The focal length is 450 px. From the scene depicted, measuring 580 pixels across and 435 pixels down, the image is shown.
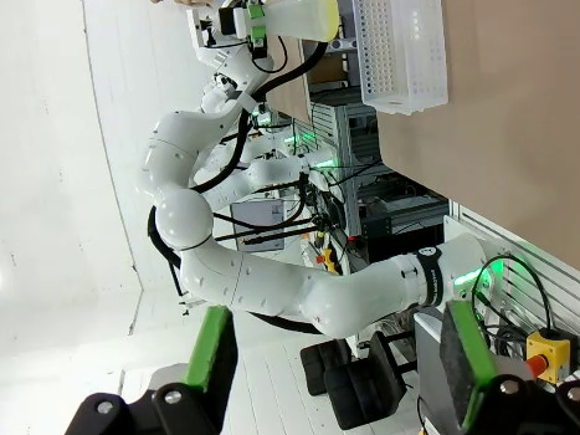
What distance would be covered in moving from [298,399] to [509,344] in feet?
8.12

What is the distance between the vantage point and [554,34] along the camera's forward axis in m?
0.40

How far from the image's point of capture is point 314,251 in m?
2.57

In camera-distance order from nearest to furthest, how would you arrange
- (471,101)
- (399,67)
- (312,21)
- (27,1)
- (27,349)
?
(471,101) → (312,21) → (399,67) → (27,1) → (27,349)

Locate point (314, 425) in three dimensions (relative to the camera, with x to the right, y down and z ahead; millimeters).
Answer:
(151, 1408, 2814)

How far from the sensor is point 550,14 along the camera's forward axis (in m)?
0.40

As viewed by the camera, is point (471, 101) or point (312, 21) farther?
point (312, 21)

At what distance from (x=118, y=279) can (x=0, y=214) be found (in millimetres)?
1330

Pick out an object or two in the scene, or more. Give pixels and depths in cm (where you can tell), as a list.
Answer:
- white perforated basket (399, 21)
- flask (299, 15): 69.8 cm

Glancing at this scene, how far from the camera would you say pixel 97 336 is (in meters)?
3.70

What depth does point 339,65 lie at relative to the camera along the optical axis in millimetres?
3703

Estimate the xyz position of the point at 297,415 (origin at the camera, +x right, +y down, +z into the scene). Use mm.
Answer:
(36, 1374, 2911)

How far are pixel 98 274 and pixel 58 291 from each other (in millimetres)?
480

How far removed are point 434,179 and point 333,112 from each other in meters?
1.17

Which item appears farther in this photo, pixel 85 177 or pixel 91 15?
pixel 85 177

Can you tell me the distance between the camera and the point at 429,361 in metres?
1.15

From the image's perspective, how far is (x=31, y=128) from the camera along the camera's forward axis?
3512 millimetres

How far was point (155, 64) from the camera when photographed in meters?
3.60
